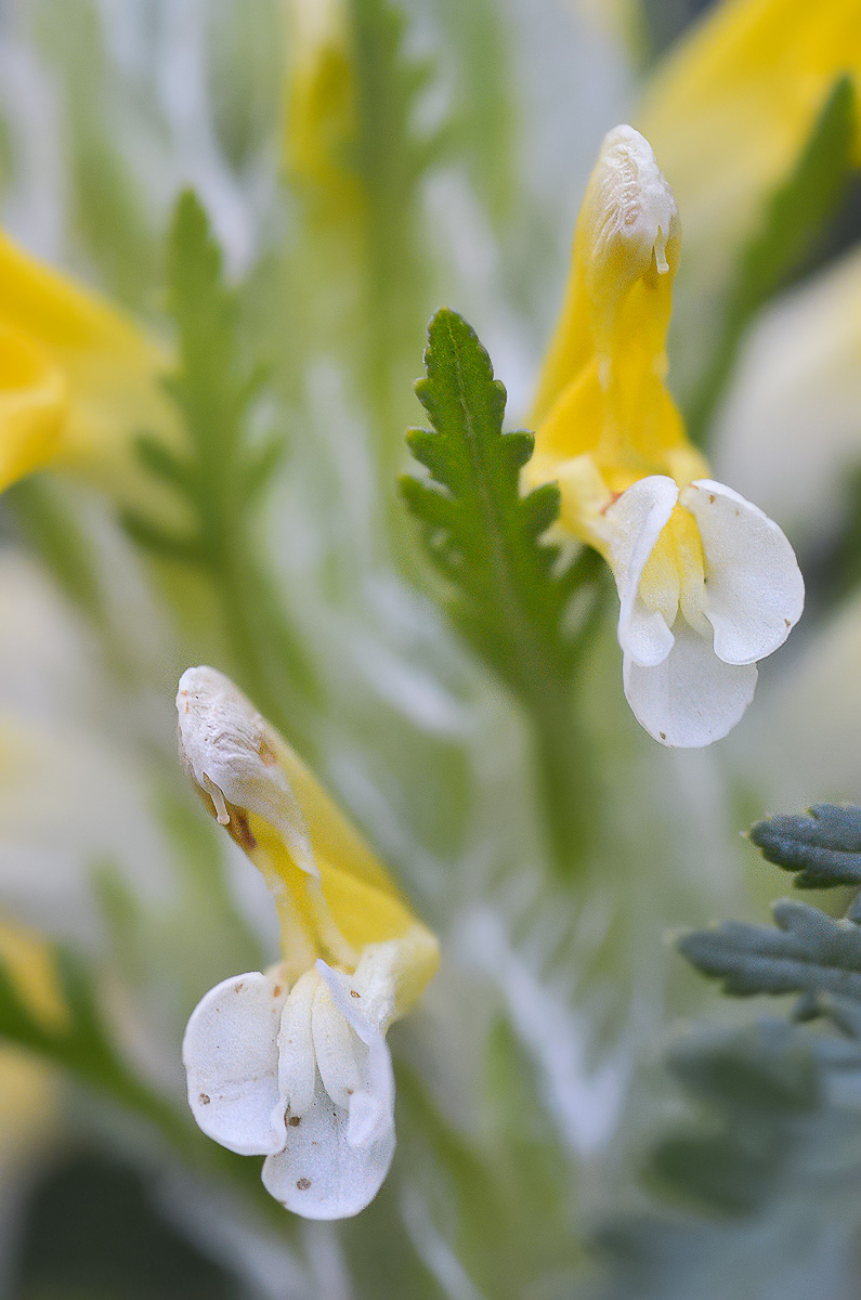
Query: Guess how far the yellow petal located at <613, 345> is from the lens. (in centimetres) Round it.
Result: 6
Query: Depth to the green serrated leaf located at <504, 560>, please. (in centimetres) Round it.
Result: 6
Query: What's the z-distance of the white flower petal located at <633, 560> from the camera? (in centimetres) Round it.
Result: 6
